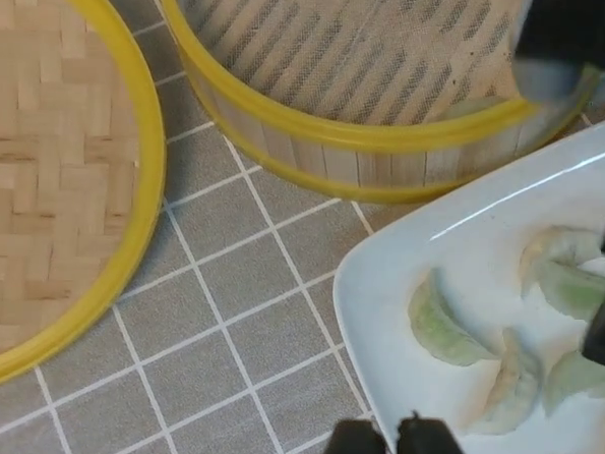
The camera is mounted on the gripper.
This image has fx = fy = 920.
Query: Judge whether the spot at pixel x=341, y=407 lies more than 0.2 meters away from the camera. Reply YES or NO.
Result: YES
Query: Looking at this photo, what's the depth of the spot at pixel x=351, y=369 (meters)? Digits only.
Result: 0.472
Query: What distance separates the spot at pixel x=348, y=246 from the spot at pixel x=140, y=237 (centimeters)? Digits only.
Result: 11.0
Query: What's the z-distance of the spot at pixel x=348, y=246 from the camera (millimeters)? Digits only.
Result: 500
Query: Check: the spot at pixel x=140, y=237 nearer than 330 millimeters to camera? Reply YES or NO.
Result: NO
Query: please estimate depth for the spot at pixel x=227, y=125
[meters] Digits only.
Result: 0.513
